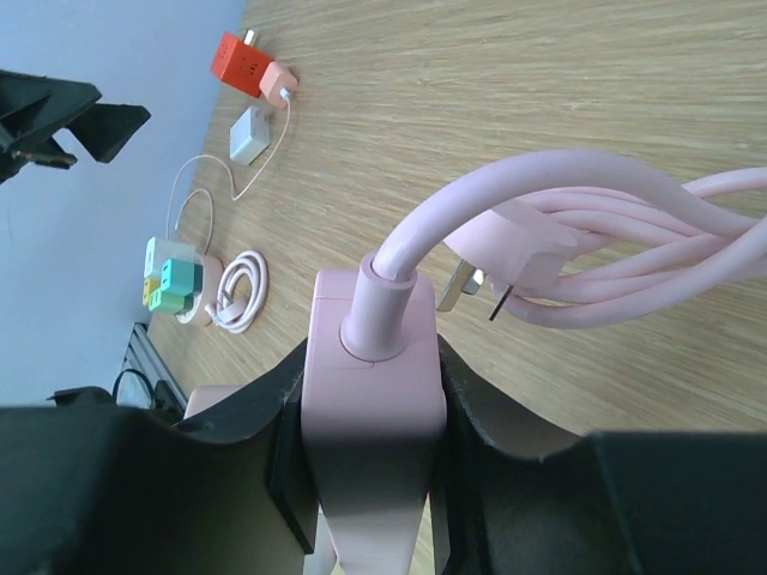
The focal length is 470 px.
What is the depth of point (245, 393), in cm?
9.3
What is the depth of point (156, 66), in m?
0.764
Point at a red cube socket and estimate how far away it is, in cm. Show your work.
Position in the image: (237, 65)
Edge pixels: (231, 86), (250, 46)
Size in the image = √((250 − 231)² + (86 − 46)²) = 44 px
Physical size ≈ 5.8 cm
Distance from the camera = focal length × physical size / size in the image = 470 × 5.8 / 44 = 62.0 cm
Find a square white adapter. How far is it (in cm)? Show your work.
Position in the image: (248, 132)
Edge pixels: (249, 107), (249, 163)
Size in the image = 163 − 107 = 56 px
Physical size ≈ 7.2 cm
Distance from the camera = focal length × physical size / size in the image = 470 × 7.2 / 56 = 60.4 cm
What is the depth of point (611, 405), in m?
0.256
